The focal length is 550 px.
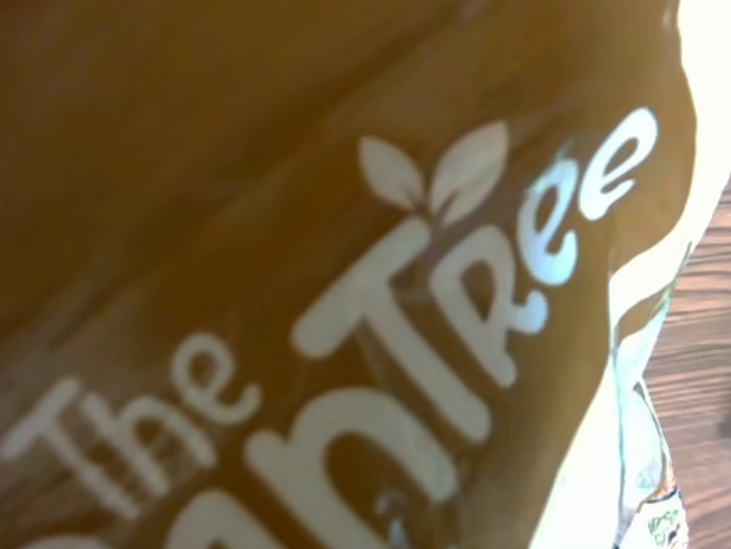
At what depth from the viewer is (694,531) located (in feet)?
0.980

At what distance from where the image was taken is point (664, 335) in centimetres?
25.5

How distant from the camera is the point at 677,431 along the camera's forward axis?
0.899 feet

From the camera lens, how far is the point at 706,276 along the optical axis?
25.0cm

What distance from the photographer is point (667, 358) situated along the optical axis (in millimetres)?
259

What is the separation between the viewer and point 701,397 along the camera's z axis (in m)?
0.271
